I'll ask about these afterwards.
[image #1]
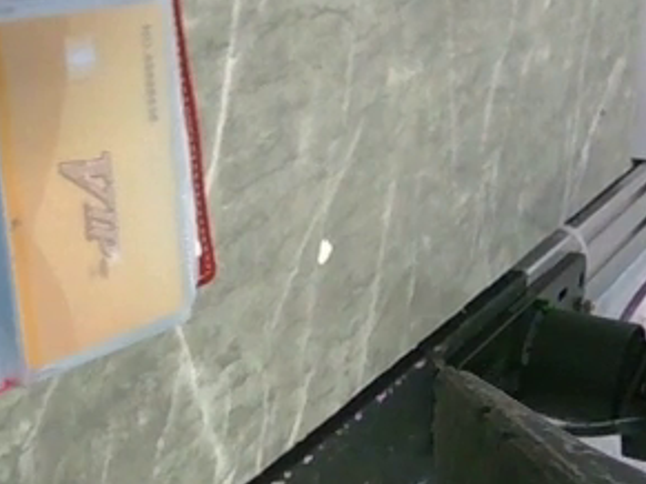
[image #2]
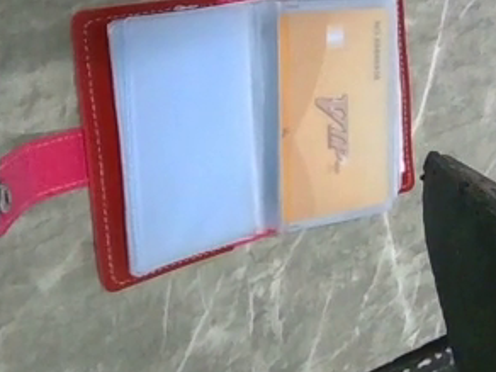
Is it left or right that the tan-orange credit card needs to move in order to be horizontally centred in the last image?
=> left
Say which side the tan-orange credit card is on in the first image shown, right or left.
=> left
